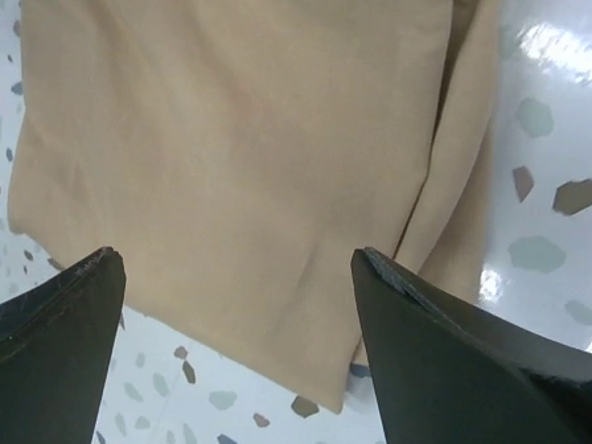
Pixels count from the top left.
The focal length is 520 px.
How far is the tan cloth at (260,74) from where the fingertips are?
4.5 in
